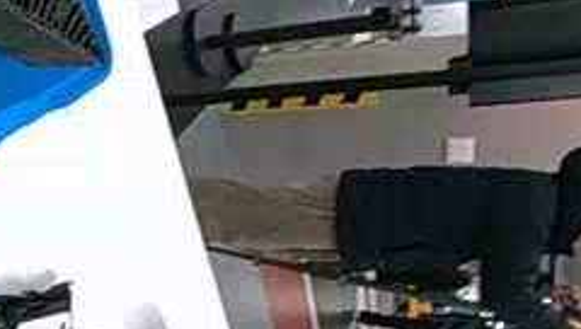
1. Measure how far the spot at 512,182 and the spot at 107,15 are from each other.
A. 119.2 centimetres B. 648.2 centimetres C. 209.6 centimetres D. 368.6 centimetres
A.
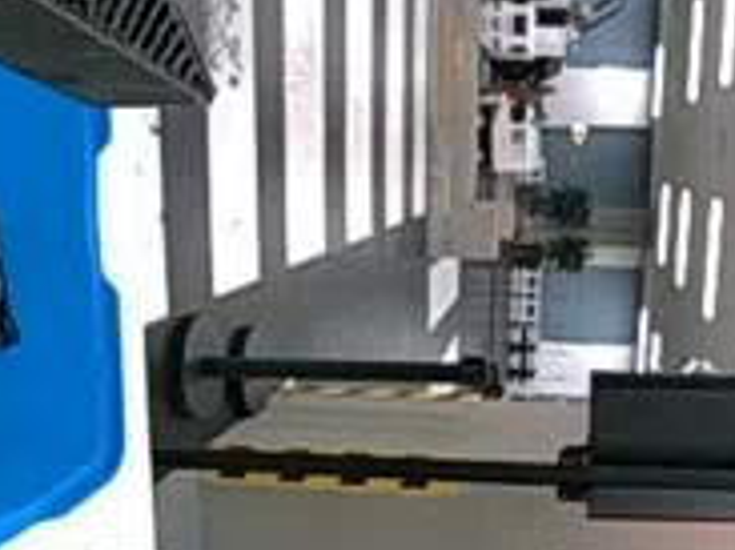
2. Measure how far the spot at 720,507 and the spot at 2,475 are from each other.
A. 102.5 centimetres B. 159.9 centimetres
B.
